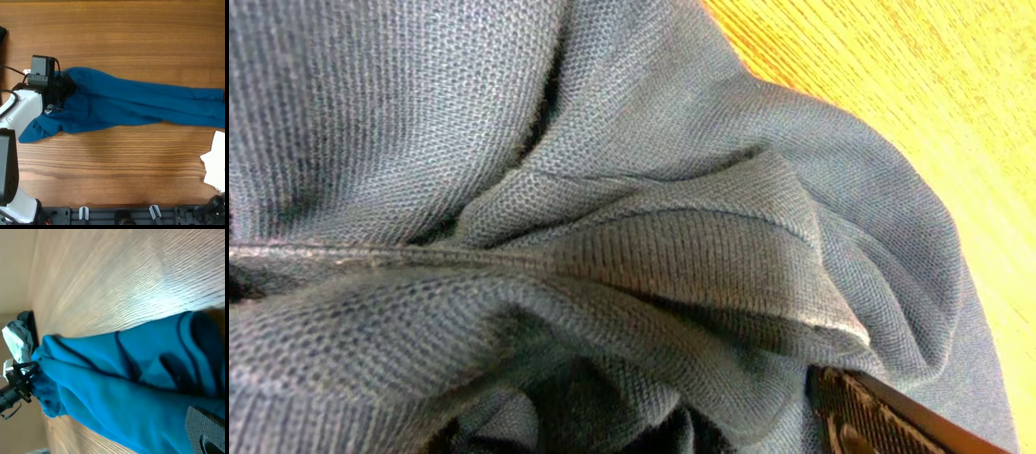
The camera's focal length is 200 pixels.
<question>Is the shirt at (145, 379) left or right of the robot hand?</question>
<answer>right</answer>
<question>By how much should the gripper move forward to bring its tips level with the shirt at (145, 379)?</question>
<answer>around 3.3 inches</answer>
